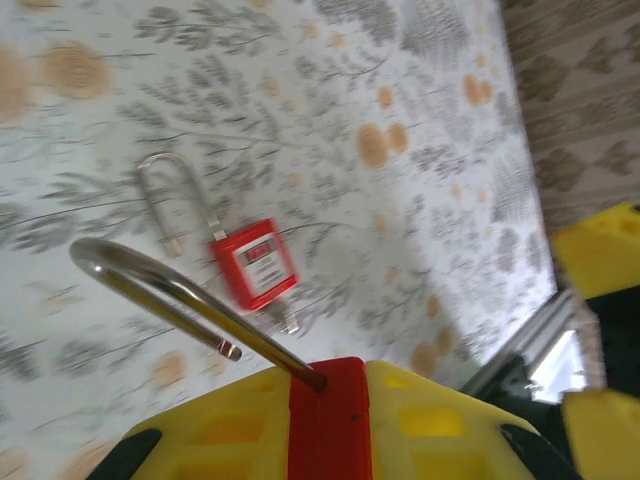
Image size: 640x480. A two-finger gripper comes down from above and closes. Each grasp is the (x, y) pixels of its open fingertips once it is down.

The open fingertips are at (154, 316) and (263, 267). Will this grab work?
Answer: No

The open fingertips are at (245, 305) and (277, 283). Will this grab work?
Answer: No

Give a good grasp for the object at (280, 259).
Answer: [[189, 269], [297, 265]]

